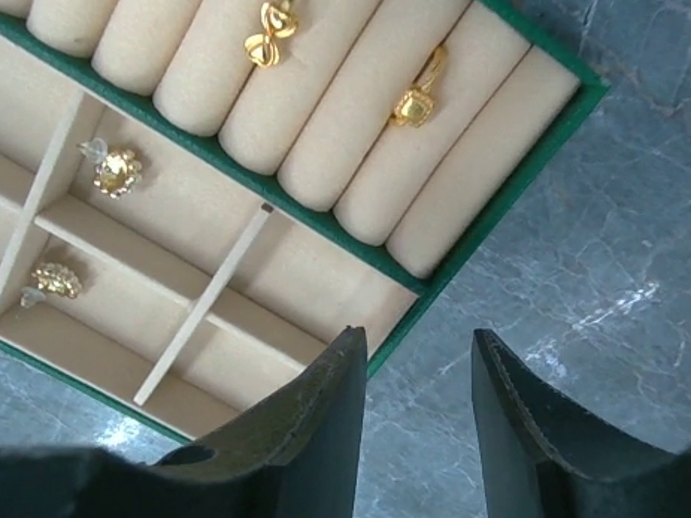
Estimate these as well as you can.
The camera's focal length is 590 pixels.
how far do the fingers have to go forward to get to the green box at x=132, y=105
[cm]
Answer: 3.4 centimeters more.
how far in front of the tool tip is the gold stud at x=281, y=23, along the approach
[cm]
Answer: The gold stud at x=281, y=23: 3.6 centimeters.
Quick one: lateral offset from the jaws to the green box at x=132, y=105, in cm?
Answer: 6.6 centimeters left, approximately.
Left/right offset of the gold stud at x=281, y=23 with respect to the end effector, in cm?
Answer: Roughly 2.8 centimeters left.
